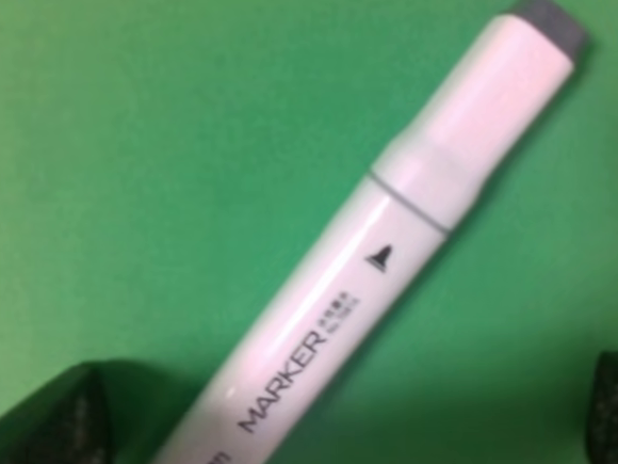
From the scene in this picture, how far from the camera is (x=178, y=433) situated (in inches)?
4.54

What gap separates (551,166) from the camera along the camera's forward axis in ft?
0.41

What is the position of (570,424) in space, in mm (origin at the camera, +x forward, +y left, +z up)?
(129, -52, -38)

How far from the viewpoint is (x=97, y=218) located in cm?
11.9

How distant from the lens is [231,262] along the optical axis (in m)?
0.12

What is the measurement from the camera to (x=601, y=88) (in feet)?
0.40

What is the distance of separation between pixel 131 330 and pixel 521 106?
0.262ft

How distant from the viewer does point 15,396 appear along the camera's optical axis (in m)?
0.13

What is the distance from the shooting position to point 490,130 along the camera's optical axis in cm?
10.6

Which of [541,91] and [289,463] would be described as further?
[289,463]

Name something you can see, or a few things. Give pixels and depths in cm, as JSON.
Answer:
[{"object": "cloth", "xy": [140, 129], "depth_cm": 11.6}, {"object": "pen", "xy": [384, 257], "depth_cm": 10.5}]

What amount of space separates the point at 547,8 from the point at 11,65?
91mm

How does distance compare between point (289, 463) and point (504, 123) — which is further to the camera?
point (289, 463)

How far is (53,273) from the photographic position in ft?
0.40

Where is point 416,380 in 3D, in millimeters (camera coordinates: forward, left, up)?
(127, -21, -29)

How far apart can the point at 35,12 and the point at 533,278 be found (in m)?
0.10
